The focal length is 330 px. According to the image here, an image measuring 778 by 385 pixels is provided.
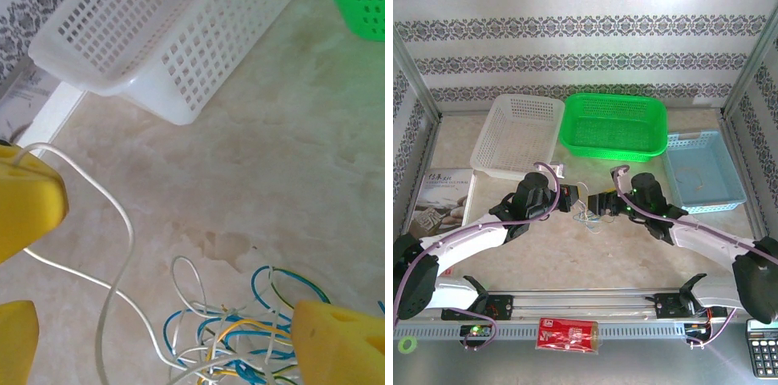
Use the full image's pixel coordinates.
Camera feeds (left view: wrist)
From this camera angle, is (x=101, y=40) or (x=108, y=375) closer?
(x=108, y=375)

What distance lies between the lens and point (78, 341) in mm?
282

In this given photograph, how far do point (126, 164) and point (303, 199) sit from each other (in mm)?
195

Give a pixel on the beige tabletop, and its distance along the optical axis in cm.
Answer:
(299, 155), 26.6 cm

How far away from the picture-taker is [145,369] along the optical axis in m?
0.24

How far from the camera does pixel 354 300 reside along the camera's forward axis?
20.3 cm

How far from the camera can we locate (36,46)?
0.39m

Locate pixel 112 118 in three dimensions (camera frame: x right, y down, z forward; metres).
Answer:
(-0.104, -0.096, 0.421)

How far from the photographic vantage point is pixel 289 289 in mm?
223

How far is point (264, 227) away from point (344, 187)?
60 millimetres

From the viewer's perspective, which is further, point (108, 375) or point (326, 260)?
point (108, 375)

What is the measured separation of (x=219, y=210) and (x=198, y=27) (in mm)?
146

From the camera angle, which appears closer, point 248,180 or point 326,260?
point 326,260

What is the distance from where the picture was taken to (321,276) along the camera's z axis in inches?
8.57

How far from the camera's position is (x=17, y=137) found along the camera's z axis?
0.44m

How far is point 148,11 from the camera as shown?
457 mm

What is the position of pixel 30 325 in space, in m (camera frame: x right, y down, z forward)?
(-0.043, 0.036, 0.086)

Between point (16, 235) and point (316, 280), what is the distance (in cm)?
18.4
